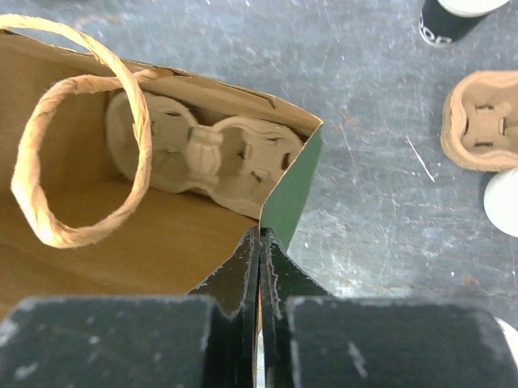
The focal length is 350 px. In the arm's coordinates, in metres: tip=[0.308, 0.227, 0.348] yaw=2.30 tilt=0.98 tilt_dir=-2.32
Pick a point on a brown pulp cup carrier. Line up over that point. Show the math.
Brown pulp cup carrier: pixel (516, 120)
Where the gripper would land: (299, 228)
Error right in the image ≈ 0.256 m
Error up in the image ≈ 0.124 m
Image right, in the arm's axes = (cos(yaw), sin(yaw)) = (cos(2.30), sin(2.30)) = (-0.666, 0.746)
Image up, in the arm's axes = (-sin(yaw), cos(yaw)) = (-0.746, -0.666)
Move = error right × image right + error up × image up = 0.256 × (-0.666, 0.746) + 0.124 × (-0.746, -0.666) = (-0.263, 0.108) m
New position = tip + move = (0.308, 0.227) + (-0.263, 0.108) = (0.045, 0.335) m
Distance to move = √((-0.263)² + 0.108²) = 0.284 m
Already lined up (within 0.02 m)? 0.284 ≥ 0.02, so no
